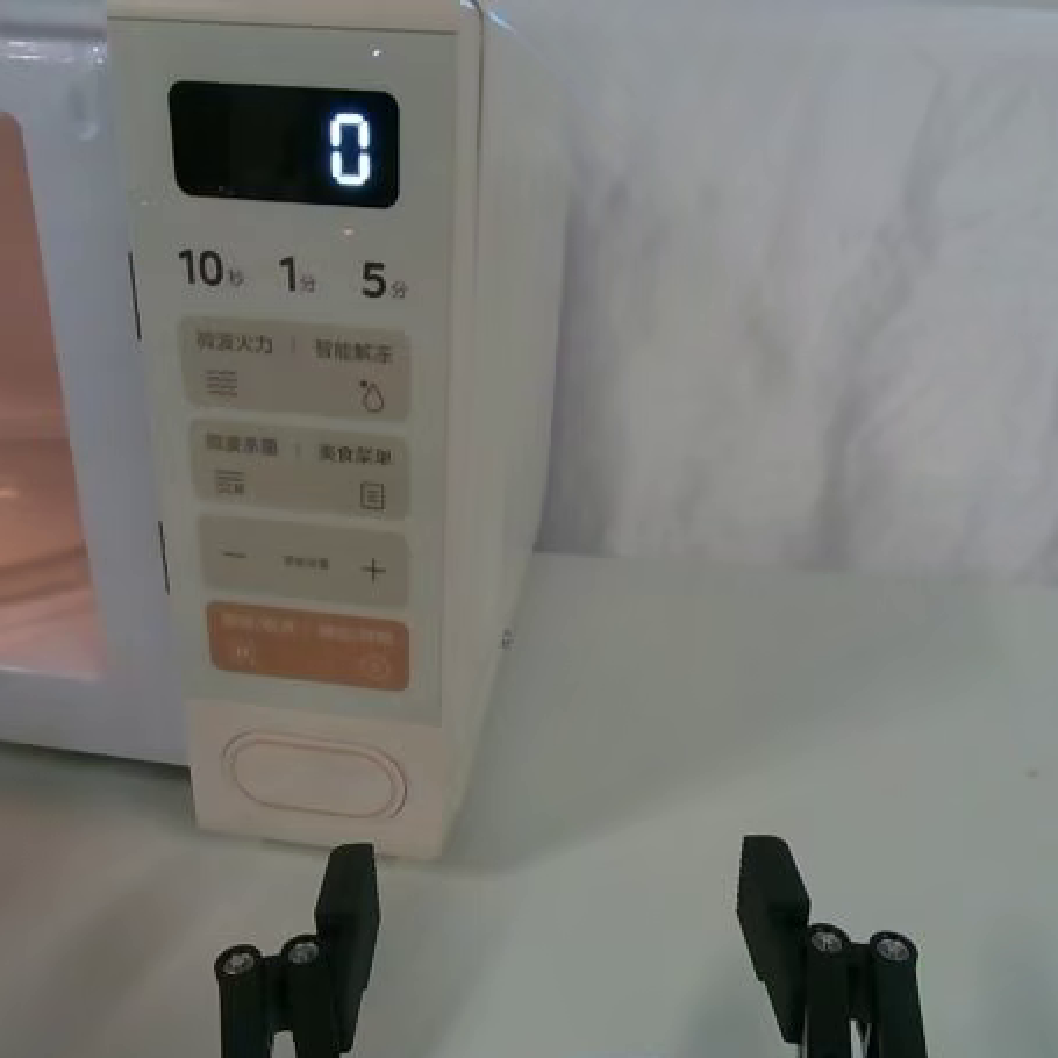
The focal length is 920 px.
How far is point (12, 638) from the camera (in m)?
0.332
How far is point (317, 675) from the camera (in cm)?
26.3
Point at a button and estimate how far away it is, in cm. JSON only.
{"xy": [312, 780], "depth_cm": 28.0}
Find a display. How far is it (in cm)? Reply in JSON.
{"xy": [287, 145], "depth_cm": 20.5}
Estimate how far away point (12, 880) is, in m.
0.287
